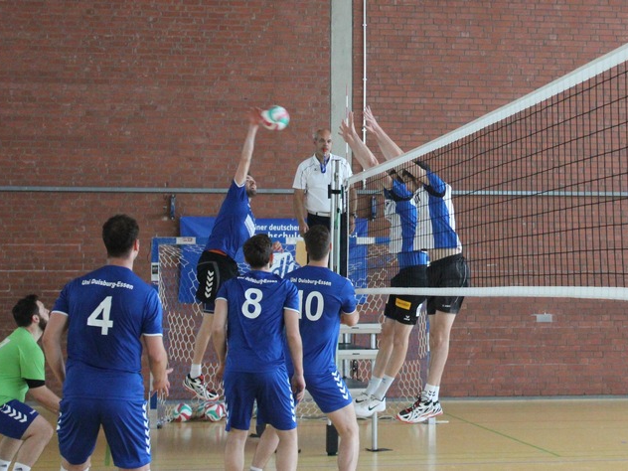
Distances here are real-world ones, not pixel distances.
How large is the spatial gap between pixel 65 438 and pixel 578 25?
36.5 feet

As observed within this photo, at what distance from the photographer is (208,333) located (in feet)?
27.6

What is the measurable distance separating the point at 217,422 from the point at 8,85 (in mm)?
5920

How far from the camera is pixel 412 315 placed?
24.6 ft

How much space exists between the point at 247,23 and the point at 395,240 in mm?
5768

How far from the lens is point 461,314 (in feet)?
40.6

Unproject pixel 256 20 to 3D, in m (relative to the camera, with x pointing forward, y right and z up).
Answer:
(12.36, -0.89, 3.35)

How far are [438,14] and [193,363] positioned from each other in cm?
729

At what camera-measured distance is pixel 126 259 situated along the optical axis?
4659 millimetres

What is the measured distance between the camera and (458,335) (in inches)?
487

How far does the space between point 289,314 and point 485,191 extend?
7.13m

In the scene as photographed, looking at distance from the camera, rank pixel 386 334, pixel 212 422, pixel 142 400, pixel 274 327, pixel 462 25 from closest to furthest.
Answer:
pixel 142 400 < pixel 274 327 < pixel 386 334 < pixel 212 422 < pixel 462 25

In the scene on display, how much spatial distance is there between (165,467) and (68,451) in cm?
336

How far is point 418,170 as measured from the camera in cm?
715

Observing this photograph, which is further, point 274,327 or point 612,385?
point 612,385

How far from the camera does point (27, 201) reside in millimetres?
11846

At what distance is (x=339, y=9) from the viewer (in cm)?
1248

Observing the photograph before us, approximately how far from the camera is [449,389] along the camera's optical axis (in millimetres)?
12339

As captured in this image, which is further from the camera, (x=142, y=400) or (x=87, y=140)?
(x=87, y=140)

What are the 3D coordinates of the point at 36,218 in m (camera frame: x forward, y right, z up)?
(11.85, -4.15, 0.26)

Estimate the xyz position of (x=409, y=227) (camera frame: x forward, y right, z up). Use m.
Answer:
(7.52, 0.91, 0.08)

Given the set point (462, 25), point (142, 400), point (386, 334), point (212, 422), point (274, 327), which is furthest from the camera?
point (462, 25)
